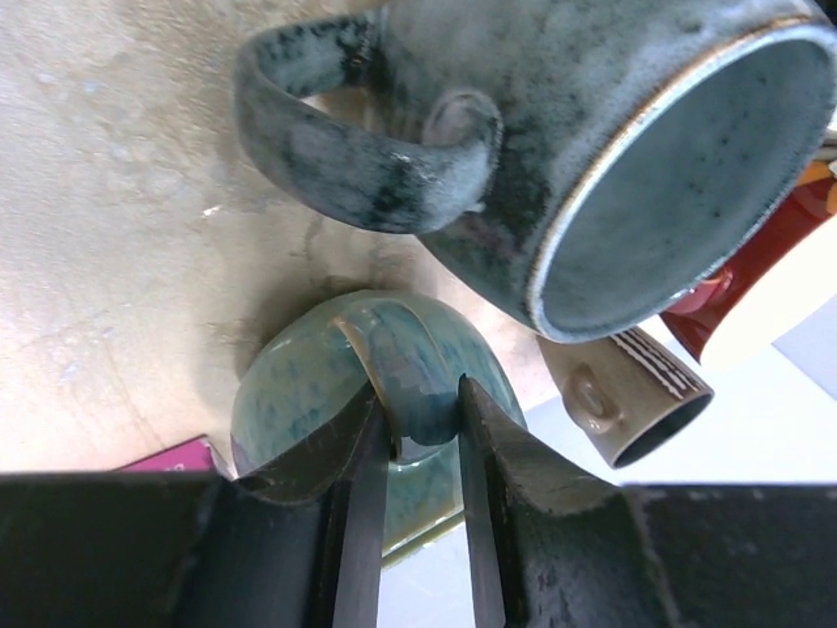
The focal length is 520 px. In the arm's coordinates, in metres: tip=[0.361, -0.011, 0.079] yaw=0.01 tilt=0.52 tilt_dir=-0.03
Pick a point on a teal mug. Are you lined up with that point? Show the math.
Teal mug: pixel (406, 343)
Where the gripper would land: (331, 242)
Offset right in the picture: about -0.004 m
Offset up in the picture: about 0.020 m (measured in the arm's xy plane; from this camera angle, the point appears below the landing spot)
Picture right, in the arm's axes = (cos(yaw), sin(yaw)) = (cos(0.01), sin(0.01)) = (1.000, 0.010)
Picture up, in the arm's axes = (-sin(yaw), cos(yaw)) = (-0.010, 1.000)
Move = offset right * picture right + offset up * picture up = -0.004 * (1.000, 0.010) + 0.020 * (-0.010, 1.000) = (-0.004, 0.020) m
New position = tip + move = (0.361, -0.011) + (-0.004, 0.020) = (0.357, 0.009) m
Distance to move = sqrt((-0.004)^2 + 0.020^2) = 0.02040 m
Lined up (within 0.02 m)? 0.02040 >= 0.02, so no
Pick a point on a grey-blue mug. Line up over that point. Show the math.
Grey-blue mug: pixel (582, 153)
Where the gripper would land: (331, 242)
Offset right in the picture: about 0.022 m
Offset up in the picture: about 0.079 m
Picture right, in the arm's axes = (cos(yaw), sin(yaw)) = (cos(0.01), sin(0.01)) = (1.000, 0.010)
Picture up, in the arm's axes = (-sin(yaw), cos(yaw)) = (-0.010, 1.000)
Move = offset right * picture right + offset up * picture up = 0.022 * (1.000, 0.010) + 0.079 * (-0.010, 1.000) = (0.021, 0.079) m
New position = tip + move = (0.361, -0.011) + (0.021, 0.079) = (0.382, 0.068) m
Distance to move = sqrt(0.021^2 + 0.079^2) = 0.082 m
Lined up to begin with (within 0.02 m)? 0.082 >= 0.02, so no
